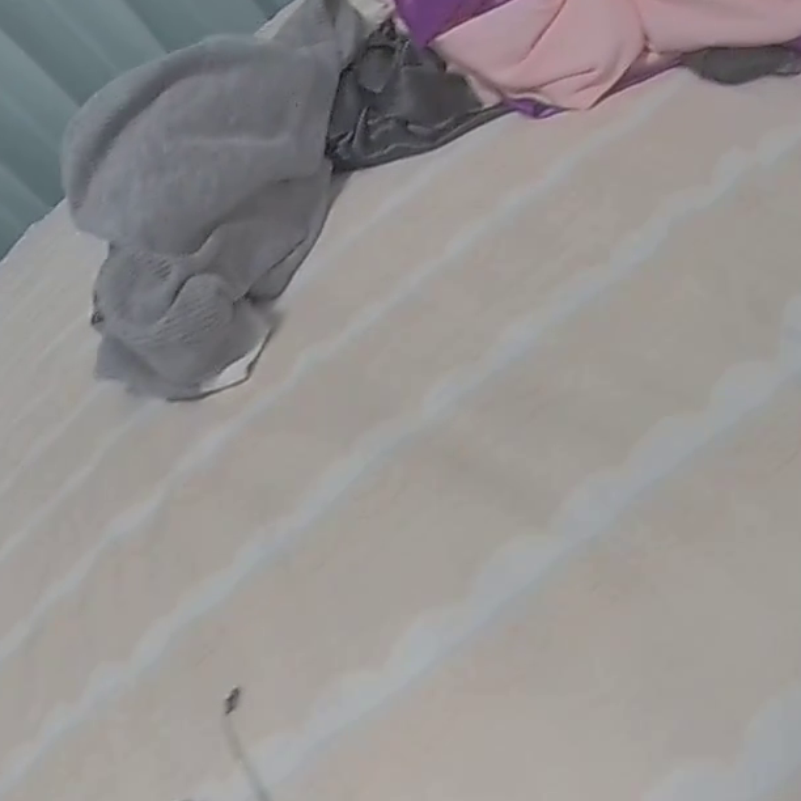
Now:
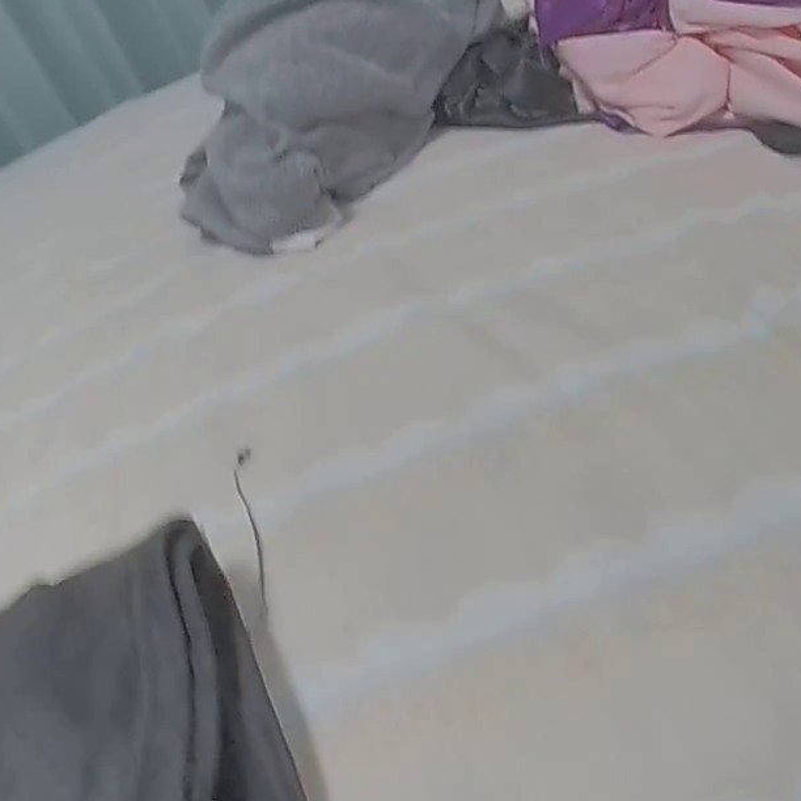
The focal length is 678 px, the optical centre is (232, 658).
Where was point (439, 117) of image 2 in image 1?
[336, 164]
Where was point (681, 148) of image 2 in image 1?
[616, 116]
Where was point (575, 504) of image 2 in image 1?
[645, 710]
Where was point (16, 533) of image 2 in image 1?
out of view
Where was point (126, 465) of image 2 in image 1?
[113, 720]
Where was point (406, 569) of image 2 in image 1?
out of view
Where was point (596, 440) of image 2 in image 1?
[649, 600]
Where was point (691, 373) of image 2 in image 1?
[742, 459]
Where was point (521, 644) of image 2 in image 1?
out of view
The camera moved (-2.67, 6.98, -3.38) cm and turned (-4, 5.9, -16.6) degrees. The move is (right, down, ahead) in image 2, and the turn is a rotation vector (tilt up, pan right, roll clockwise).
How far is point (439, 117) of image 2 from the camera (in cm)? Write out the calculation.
In image 1: (336, 164)
Lens distortion: too large to triangulate
Estimated depth ≈ 37.2 cm
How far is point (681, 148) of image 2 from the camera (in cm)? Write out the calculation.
In image 1: (616, 116)
Lens distortion: too large to triangulate
Estimated depth ≈ 26.7 cm
